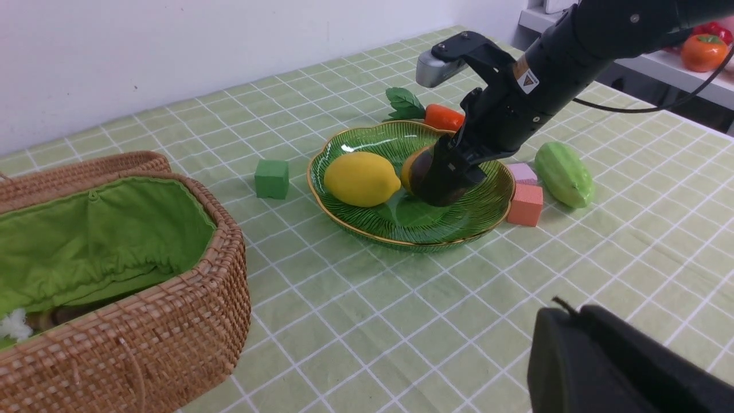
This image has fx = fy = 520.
In this image, the depth of the spot at column 62, row 90 is roughly 68.9 centimeters.
Judging by eye, the spot at column 384, row 300 is 53.4 centimeters from the camera.
Of the two, the spot at column 641, row 373 and the spot at column 347, row 289, the one nearest the camera is the spot at column 641, row 373.
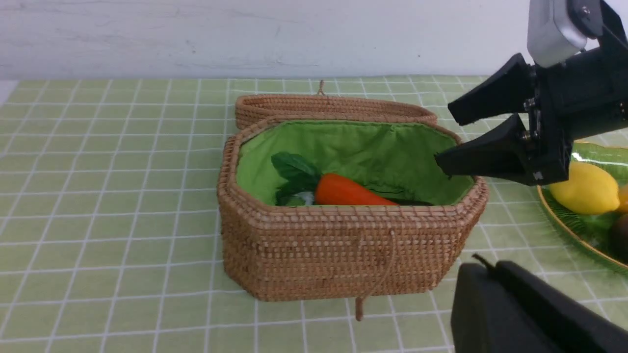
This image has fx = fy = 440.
In this image, the depth of the spot at column 590, row 170 is roughly 56.3 centimeters.
Judging by eye, the spot at column 450, row 155 is 35.5 centimeters from the camera.
Of the two, the spot at column 187, row 157 and the spot at column 523, row 288, the one nearest the camera is the spot at column 523, row 288.
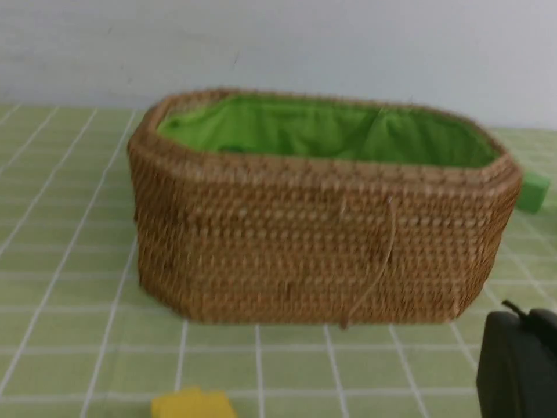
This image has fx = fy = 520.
In this image, the depth of the spot at column 448, row 158 is roughly 43.8 centimeters.
Judging by eye, the spot at column 432, row 193 is 30.7 centimeters from the camera.
Of the two, the spot at column 160, row 184 and the spot at column 538, row 225, the one nearest the camera is the spot at column 160, row 184.
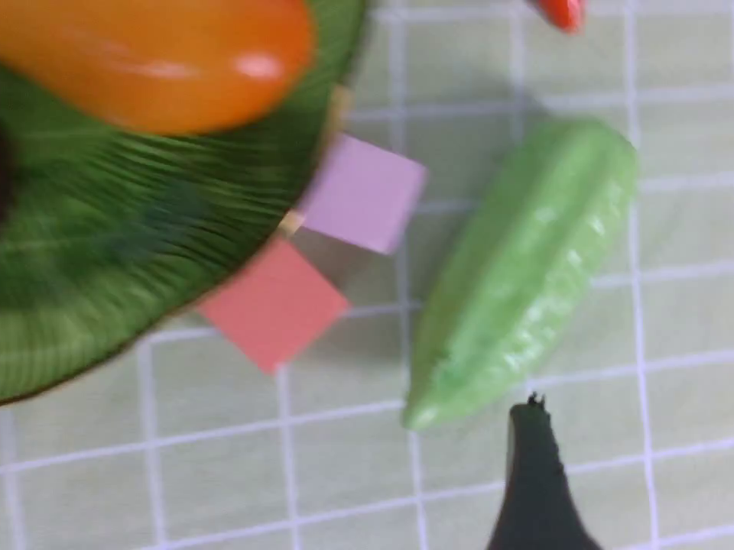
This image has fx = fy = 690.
In this image, the depth of the spot at column 99, row 484 is roughly 25.6 centimeters.
Judging by eye, the spot at column 435, row 493 is 26.9 centimeters from the camera.
